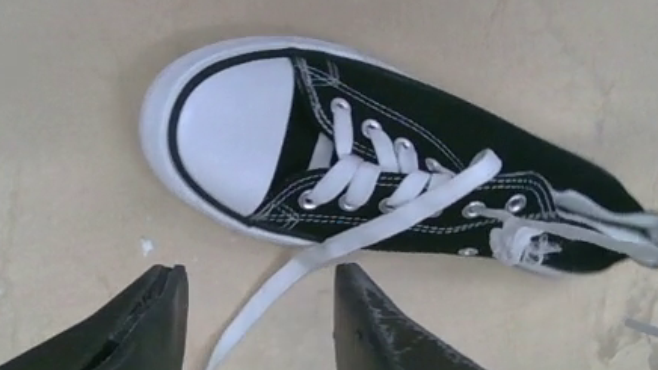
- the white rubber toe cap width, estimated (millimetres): 44
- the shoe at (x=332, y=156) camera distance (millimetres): 273
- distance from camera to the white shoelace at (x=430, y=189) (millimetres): 285
